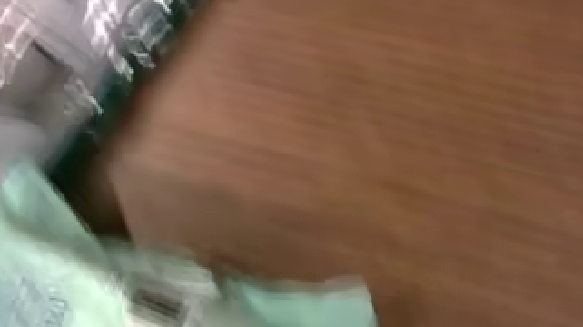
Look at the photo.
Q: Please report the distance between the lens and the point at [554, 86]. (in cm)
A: about 12.2 centimetres
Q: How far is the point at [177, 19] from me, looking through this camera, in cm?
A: about 13.0 centimetres
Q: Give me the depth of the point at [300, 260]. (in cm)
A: about 12.7 centimetres
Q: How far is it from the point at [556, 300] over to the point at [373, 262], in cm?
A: about 3.4 centimetres
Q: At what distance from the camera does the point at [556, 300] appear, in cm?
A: about 12.0 centimetres
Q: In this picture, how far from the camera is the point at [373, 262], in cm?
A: about 12.5 centimetres
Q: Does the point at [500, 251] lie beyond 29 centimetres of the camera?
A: no
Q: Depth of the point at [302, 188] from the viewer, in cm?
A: about 12.8 centimetres
